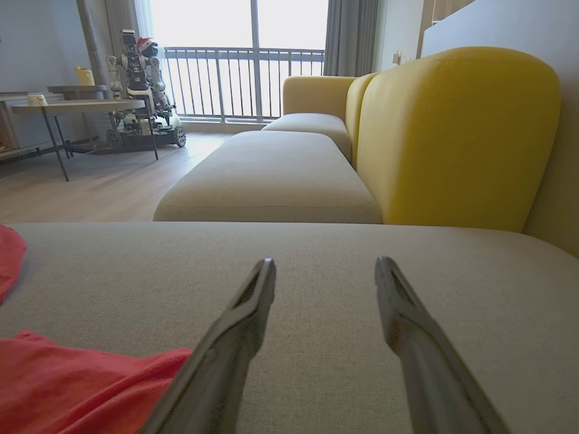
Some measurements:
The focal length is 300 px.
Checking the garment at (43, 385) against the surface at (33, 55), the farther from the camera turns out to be the surface at (33, 55).
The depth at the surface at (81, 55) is 3.27 m.
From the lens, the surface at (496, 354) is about 0.24 m away.
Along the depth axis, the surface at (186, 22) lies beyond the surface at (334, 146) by 2.48 m.
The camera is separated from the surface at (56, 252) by 0.43 m.
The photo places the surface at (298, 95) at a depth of 2.93 m.
